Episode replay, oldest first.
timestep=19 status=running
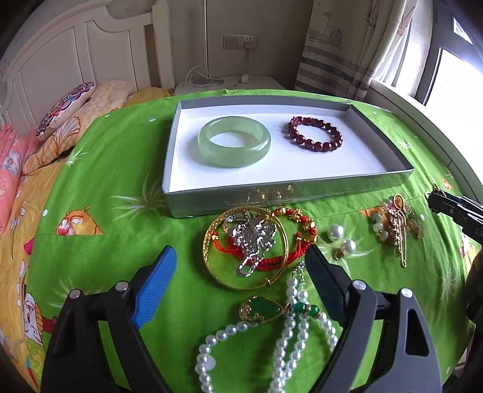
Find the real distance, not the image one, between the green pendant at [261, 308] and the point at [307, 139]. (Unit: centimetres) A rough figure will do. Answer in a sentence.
As the crow flies, the green pendant at [261, 308] to the point at [307, 139] is 18 centimeters.
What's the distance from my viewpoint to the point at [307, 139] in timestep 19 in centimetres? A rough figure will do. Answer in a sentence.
Along the camera's viewing axis, the point at [307, 139] in timestep 19 is 20 centimeters out.
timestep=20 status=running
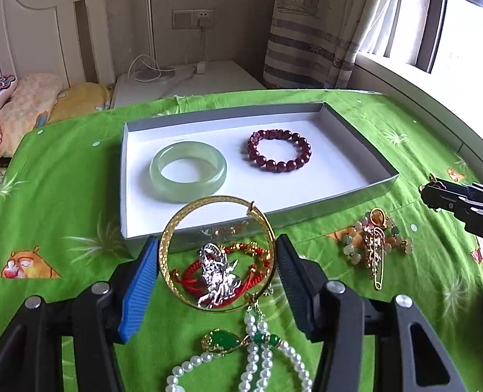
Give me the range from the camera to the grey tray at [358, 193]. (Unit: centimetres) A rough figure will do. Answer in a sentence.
The z-distance from the camera to the grey tray at [358, 193] is 23 centimeters.
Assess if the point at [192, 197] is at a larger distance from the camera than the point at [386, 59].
no
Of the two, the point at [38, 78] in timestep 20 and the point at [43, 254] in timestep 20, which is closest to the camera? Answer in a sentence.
Weighing the point at [38, 78] in timestep 20 against the point at [43, 254] in timestep 20 for camera distance, the nearer is the point at [43, 254] in timestep 20.
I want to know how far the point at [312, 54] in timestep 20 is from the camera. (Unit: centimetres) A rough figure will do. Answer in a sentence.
The camera sees the point at [312, 54] in timestep 20 at a depth of 72 centimeters.
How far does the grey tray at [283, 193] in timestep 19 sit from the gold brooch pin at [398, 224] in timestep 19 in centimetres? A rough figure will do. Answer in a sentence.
The vector from the gold brooch pin at [398, 224] in timestep 19 to the grey tray at [283, 193] in timestep 19 has a length of 13 centimeters.
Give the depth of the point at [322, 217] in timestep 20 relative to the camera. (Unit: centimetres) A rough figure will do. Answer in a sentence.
Relative to the camera, the point at [322, 217] in timestep 20 sits at a depth of 23 centimeters.
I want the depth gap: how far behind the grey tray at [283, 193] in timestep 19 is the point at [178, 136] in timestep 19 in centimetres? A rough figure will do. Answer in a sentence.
From the camera, the point at [178, 136] in timestep 19 is more distant than the grey tray at [283, 193] in timestep 19 by 6 centimeters.
